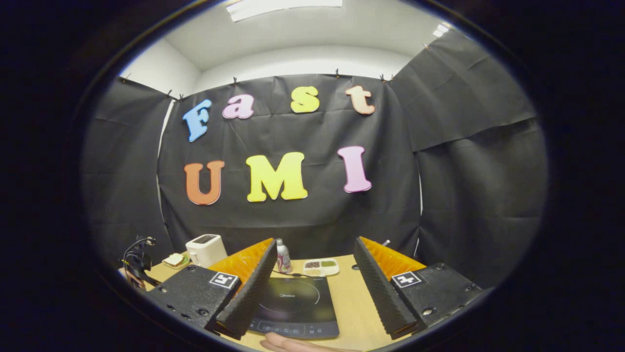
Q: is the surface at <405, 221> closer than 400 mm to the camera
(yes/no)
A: no
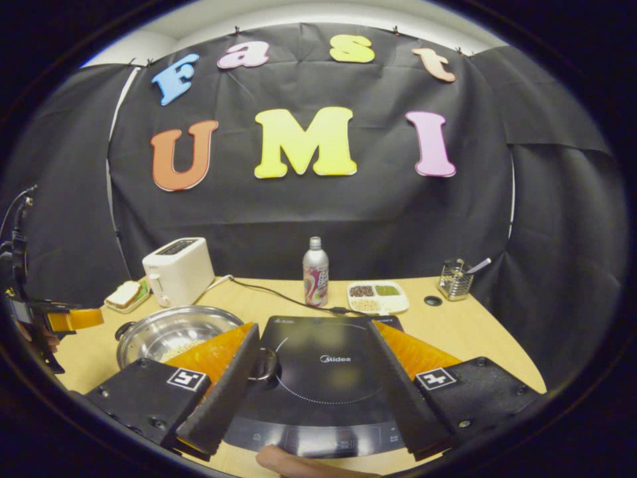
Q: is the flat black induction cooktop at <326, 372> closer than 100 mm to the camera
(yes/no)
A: no
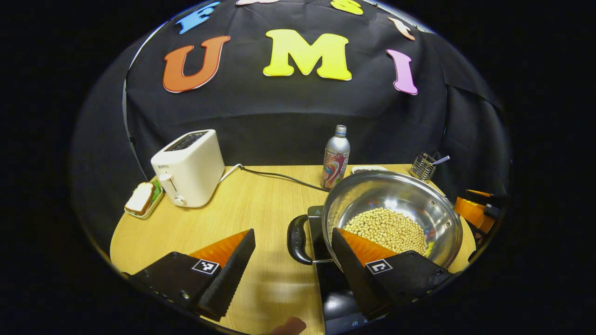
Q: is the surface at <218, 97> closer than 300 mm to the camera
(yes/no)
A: no
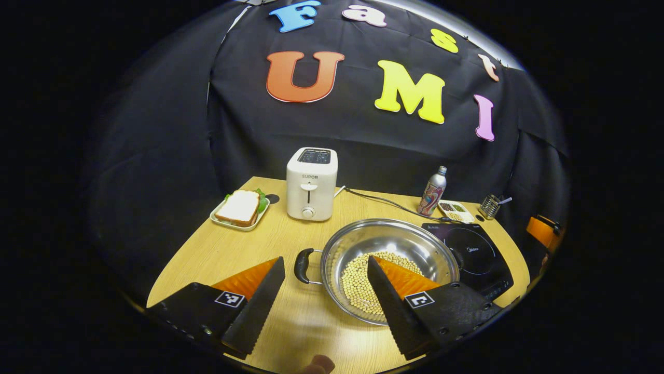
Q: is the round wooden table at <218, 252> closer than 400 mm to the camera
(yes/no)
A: yes
